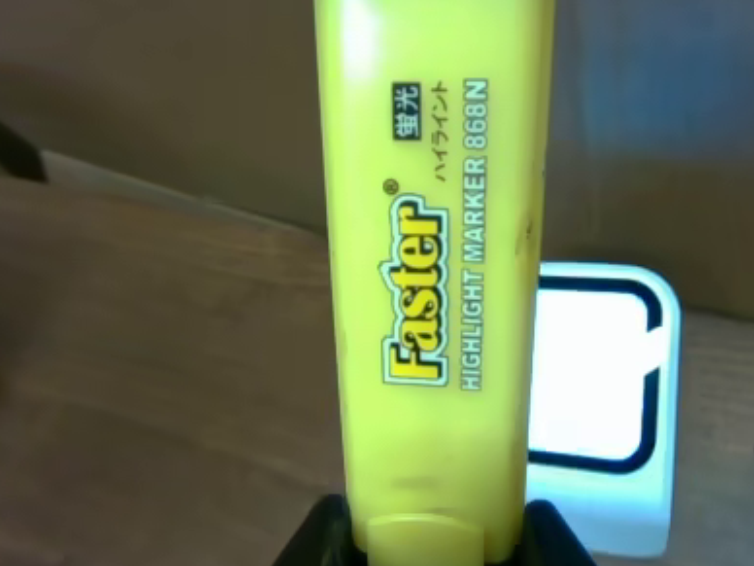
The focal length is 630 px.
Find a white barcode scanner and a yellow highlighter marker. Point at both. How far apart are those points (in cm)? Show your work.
White barcode scanner: pixel (603, 391), depth ≈ 28.5 cm
Yellow highlighter marker: pixel (436, 246), depth ≈ 7.0 cm
Offset across the image ≈ 8.6 cm
Depth offset = 28.5 - 7.0 = 21.5 cm
Total distance = √(offset across the image² + depth offset²) = √(8.6² + 21.5²) = 23.2 cm
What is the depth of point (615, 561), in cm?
31.0
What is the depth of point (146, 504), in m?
0.39
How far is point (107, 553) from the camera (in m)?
0.38
